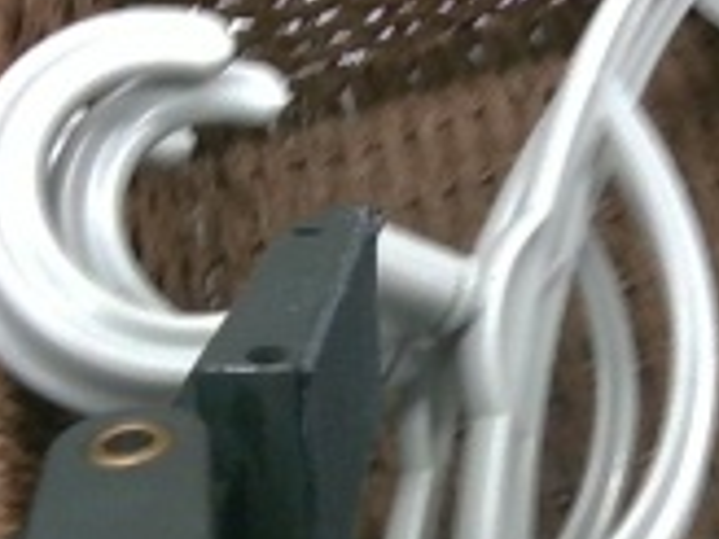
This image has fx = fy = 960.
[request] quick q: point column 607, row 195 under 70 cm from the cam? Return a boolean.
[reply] true
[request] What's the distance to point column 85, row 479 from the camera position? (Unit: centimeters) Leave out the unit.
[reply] 6.8
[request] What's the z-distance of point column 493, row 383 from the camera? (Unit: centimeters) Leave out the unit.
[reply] 18.6
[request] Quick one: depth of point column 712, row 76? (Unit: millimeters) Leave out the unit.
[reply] 297
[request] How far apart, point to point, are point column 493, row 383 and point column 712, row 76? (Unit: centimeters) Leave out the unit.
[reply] 16.6
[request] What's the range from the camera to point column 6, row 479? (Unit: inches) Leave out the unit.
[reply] 5.9
